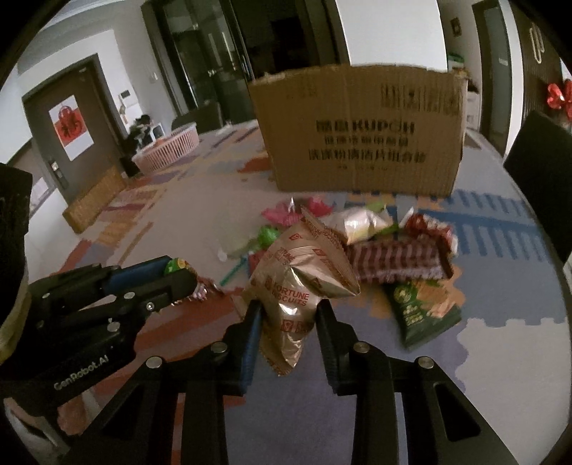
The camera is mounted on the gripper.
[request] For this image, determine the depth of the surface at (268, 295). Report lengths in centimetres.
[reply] 11.1cm
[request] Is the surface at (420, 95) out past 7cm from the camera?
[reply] yes
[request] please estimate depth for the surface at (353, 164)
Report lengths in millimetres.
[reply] 230mm
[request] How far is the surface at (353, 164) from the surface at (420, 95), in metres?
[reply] 0.112m
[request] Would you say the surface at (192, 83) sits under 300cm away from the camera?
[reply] yes
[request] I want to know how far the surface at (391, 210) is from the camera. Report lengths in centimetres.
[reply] 22.6cm
